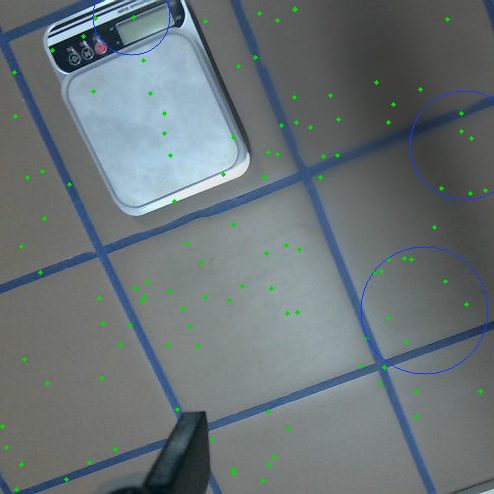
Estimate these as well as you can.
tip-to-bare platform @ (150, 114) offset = left: 17.3 centimeters, then up: 15.3 centimeters, then forward: 32.4 centimeters
